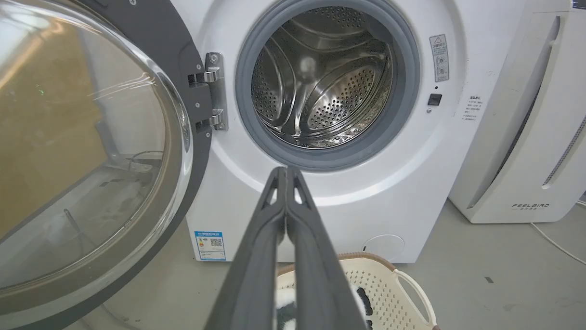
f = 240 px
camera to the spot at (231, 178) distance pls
I'd estimate 496 millimetres.
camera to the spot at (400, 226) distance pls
I'd estimate 580 millimetres.
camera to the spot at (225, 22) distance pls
I'd estimate 370 millimetres.
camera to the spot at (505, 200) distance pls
I'd estimate 764 millimetres.
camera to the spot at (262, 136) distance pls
I'd estimate 471 millimetres.
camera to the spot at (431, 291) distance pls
I'd estimate 615 millimetres.
